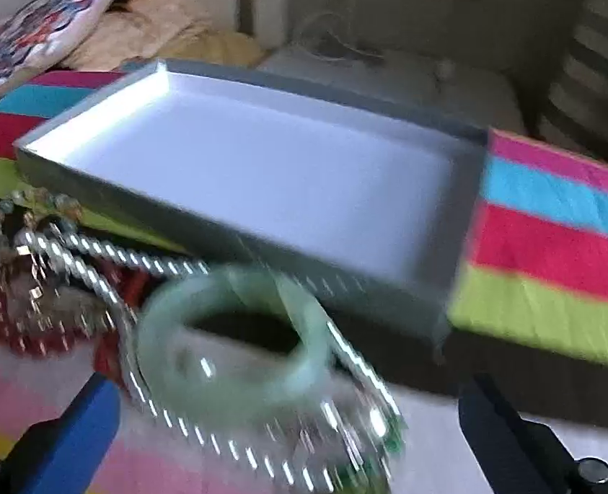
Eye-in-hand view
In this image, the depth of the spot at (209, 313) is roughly 19.8 cm.
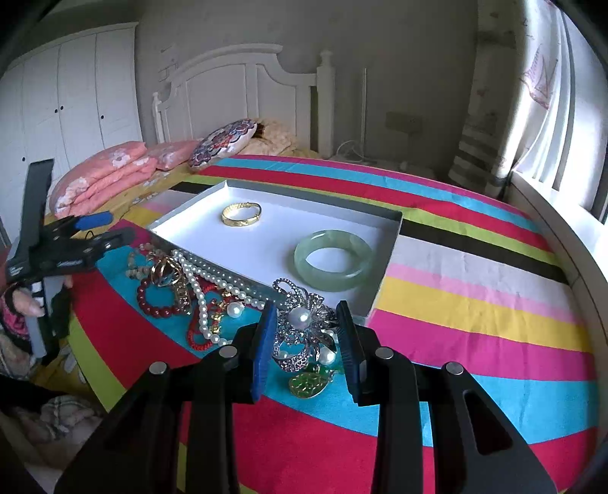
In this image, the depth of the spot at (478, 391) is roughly 5.0 cm.
